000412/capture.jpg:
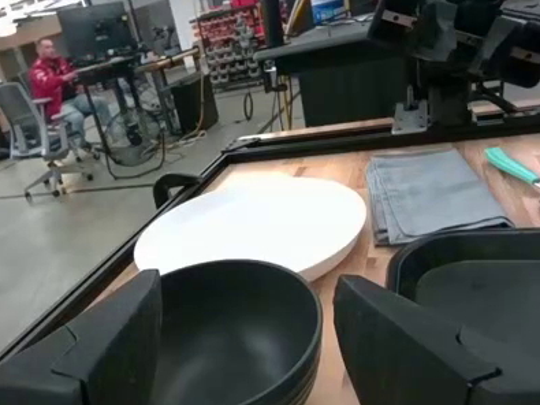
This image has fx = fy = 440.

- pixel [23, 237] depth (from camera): 2.62 m.
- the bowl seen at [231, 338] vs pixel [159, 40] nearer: The bowl seen at [231, 338].
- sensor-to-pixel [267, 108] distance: 3.96 m.
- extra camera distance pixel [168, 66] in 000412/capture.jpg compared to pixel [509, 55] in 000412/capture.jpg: 3.35 m.
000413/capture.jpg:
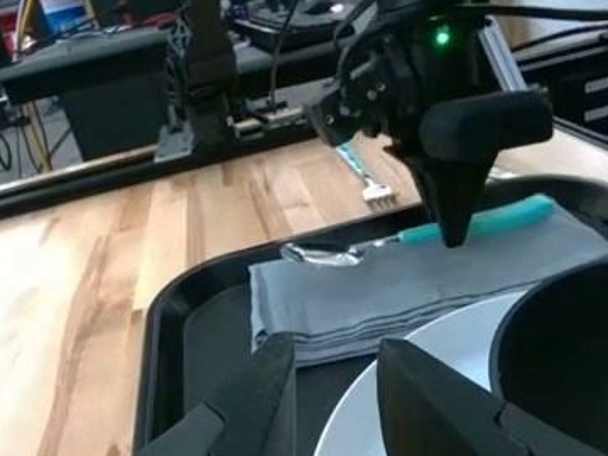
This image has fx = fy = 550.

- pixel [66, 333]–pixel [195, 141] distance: 0.36 m.
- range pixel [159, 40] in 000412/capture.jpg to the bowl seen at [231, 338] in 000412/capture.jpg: 4.43 m.
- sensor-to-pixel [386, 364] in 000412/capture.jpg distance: 0.08 m.
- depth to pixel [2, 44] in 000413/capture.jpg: 0.97 m.
